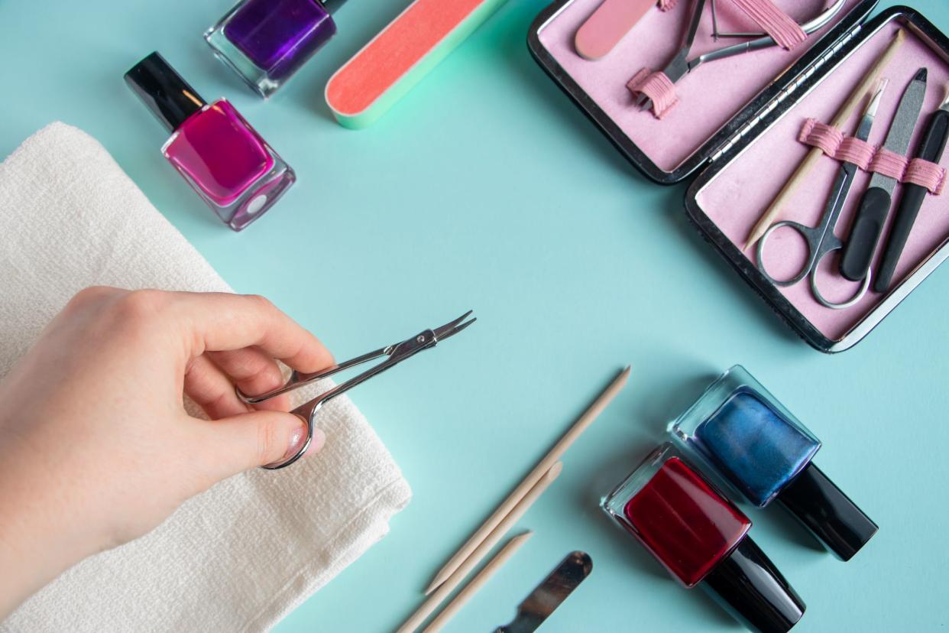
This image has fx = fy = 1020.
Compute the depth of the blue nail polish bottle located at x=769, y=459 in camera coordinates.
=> about 37 cm
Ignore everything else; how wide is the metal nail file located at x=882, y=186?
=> about 1 cm
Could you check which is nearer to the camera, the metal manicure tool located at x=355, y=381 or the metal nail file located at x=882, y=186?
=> the metal manicure tool
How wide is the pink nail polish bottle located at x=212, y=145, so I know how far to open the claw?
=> about 3 cm
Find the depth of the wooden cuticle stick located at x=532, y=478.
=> about 39 cm
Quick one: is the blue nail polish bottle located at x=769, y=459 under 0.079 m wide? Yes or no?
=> yes
